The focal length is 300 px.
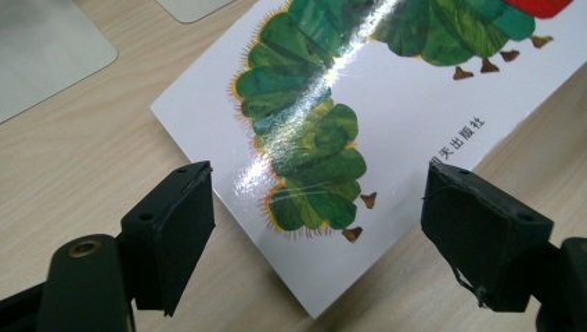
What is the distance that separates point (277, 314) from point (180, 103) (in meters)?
0.107

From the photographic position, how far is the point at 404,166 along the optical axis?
3.95 inches

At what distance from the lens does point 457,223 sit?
81 millimetres

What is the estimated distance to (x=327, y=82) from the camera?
120mm

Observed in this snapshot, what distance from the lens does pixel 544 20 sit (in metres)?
0.122

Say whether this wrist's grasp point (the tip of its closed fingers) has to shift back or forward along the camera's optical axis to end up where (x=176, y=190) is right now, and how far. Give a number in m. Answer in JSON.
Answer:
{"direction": "back", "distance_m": 0.035}

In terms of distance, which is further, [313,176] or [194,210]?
[313,176]

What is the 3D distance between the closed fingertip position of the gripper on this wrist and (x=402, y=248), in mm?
53

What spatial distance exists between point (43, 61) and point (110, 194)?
0.117m

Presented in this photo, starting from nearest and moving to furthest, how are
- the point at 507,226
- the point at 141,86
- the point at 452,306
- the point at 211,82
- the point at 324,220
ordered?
the point at 507,226 → the point at 324,220 → the point at 452,306 → the point at 211,82 → the point at 141,86

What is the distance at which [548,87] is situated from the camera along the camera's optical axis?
9.7cm

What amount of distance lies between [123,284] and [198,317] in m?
0.081

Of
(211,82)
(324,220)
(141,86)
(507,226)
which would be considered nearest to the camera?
(507,226)

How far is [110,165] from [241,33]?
0.097 meters

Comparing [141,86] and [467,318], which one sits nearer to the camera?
[467,318]

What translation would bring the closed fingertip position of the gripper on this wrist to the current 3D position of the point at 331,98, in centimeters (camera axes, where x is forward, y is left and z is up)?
(0.3, -0.5, 3.4)

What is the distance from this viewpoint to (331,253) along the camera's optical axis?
0.099 m

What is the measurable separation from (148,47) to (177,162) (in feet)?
0.309

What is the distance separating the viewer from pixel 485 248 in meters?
0.072

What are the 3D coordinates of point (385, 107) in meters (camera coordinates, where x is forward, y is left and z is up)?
(0.109, -0.033, 0.021)

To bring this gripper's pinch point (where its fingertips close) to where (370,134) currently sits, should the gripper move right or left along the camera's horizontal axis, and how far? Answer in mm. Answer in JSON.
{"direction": "right", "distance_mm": 18}

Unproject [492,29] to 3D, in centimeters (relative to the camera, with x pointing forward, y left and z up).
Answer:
(10.9, -7.3, 5.0)

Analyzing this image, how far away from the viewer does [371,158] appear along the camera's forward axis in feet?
0.339

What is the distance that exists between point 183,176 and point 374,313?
0.094 metres

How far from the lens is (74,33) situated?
207mm

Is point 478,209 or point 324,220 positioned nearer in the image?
point 478,209

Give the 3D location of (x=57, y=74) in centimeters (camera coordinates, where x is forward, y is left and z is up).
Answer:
(18.9, 15.0, 5.9)
